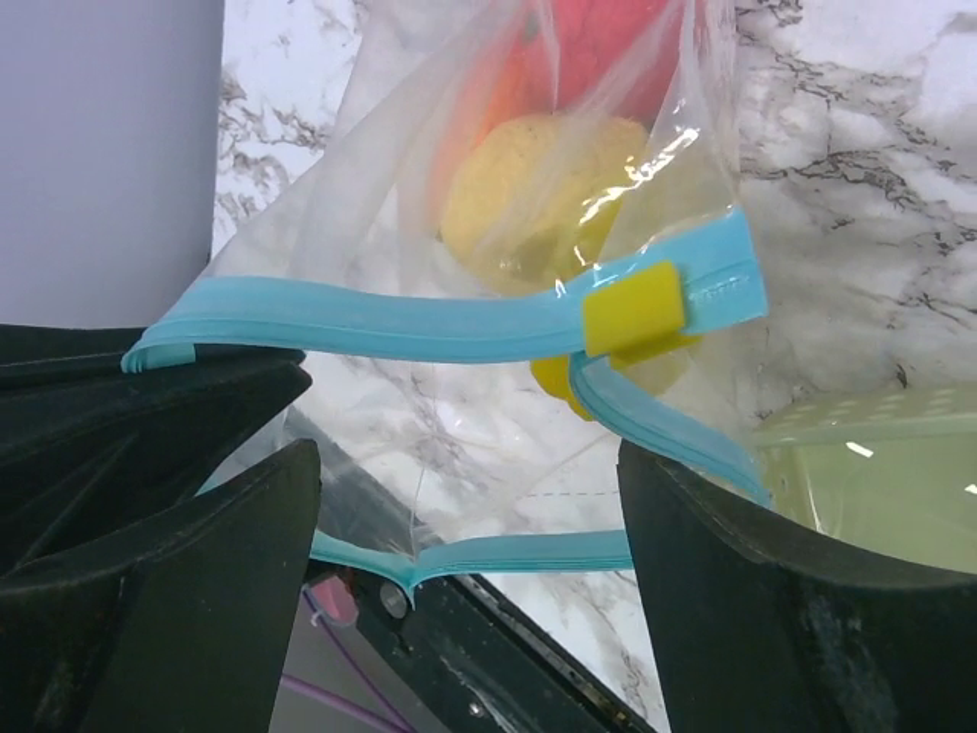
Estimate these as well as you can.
Question: Estimate the distance between the fingertips and the yellow slider at (634,306).
Answer: 0.06 m

